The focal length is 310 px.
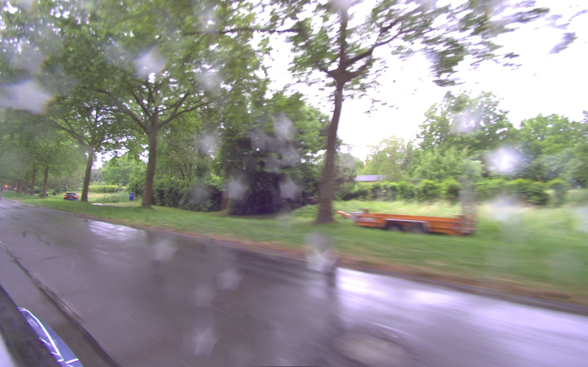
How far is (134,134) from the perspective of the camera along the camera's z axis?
96.5 ft

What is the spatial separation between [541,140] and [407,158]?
21.5 meters

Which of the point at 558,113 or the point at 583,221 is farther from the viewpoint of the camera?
the point at 558,113

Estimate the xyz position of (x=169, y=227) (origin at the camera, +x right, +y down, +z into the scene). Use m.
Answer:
(-4.02, 1.45, 10.23)

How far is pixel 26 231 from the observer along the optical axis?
1046 centimetres

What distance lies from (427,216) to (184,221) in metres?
10.8

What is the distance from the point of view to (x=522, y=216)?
1412cm

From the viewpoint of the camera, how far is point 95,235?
9.22 meters

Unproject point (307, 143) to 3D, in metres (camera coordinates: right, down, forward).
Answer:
(1.34, -2.82, 22.53)

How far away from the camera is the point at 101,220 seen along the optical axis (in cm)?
1410

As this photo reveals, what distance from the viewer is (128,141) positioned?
3035 cm

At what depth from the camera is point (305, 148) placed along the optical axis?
23.9 metres

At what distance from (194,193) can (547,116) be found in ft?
199

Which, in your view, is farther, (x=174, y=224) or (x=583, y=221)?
(x=583, y=221)

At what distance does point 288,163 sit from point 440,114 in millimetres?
33606

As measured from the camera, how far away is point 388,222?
13.6 m

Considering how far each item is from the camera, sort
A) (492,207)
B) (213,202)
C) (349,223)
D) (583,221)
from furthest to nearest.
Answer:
(213,202) → (492,207) → (583,221) → (349,223)

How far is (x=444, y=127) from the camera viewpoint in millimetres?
45345

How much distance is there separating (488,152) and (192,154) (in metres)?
40.0

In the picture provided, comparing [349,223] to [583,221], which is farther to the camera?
[583,221]

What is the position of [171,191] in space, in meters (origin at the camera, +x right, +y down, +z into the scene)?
(-14.28, 1.04, 36.98)

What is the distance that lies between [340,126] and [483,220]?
900 cm

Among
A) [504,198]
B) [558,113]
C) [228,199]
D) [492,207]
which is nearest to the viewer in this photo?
[492,207]
